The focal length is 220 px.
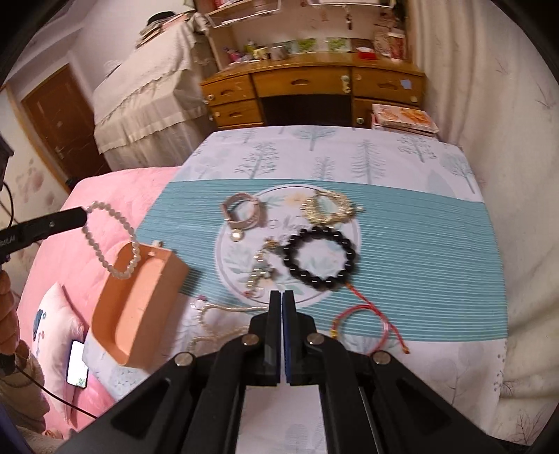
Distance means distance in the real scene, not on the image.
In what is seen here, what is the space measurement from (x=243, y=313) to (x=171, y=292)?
10.9 centimetres

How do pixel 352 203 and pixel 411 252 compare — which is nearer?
pixel 411 252

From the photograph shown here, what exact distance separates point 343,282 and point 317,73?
97.5cm

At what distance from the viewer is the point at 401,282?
22.2cm

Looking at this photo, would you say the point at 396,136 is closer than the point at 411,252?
No

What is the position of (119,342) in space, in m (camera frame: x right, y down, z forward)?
(-0.261, 0.165, 0.244)

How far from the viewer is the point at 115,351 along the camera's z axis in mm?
215

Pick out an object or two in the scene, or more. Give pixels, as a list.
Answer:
- pale chain (213, 314)
- teal band (419, 244)
- small charm chain (260, 269)
- pinkish bangle (243, 211)
- black bead bracelet (320, 253)
- phone (78, 363)

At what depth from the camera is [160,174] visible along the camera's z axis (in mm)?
738

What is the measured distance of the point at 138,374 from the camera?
21.2cm

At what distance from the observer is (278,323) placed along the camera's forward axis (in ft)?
0.29

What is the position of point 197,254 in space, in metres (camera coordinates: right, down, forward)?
(-0.126, 0.020, 0.309)

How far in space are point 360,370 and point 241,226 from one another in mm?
269

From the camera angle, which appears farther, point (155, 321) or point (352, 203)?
point (352, 203)

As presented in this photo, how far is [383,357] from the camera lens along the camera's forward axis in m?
0.06

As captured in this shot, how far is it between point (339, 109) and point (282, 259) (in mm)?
976

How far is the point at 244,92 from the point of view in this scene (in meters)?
0.94

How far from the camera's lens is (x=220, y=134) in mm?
531
